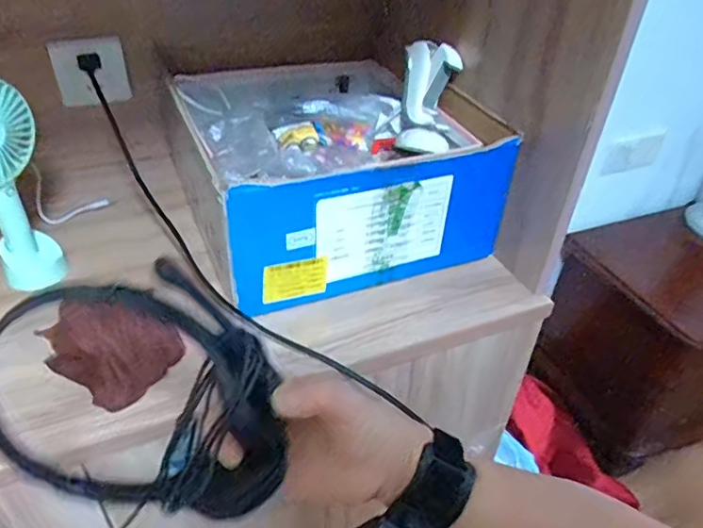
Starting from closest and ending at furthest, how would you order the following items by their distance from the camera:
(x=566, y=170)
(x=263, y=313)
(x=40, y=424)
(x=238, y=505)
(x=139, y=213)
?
(x=238, y=505)
(x=40, y=424)
(x=263, y=313)
(x=566, y=170)
(x=139, y=213)

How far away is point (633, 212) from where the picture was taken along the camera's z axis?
1614mm

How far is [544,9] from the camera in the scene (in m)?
0.505

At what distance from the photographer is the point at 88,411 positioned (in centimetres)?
47.7

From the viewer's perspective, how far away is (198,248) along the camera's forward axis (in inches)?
25.87

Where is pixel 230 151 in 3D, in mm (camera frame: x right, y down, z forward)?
(-115, -107, 531)

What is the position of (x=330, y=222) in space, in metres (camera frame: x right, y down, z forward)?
(-0.021, -0.041, 0.543)

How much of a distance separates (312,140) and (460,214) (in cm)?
17.6

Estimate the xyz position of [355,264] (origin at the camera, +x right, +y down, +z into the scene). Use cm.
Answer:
(0.4, 0.0, 58.5)

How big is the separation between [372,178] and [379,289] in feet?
0.469

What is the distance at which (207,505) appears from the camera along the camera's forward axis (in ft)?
0.966

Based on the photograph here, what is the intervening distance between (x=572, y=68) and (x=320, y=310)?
332 mm

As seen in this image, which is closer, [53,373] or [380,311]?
[53,373]

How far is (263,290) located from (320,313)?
6.4 cm

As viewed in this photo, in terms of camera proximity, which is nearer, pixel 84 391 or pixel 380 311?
pixel 84 391

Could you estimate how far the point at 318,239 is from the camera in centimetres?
55.2

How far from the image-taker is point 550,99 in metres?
0.560

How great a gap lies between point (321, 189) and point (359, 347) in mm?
163

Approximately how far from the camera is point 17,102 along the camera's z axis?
1.736 ft

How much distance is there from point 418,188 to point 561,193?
0.207m

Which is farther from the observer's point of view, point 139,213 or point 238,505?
point 139,213

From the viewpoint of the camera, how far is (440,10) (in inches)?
25.04

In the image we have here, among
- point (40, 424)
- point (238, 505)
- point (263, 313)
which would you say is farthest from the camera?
point (263, 313)
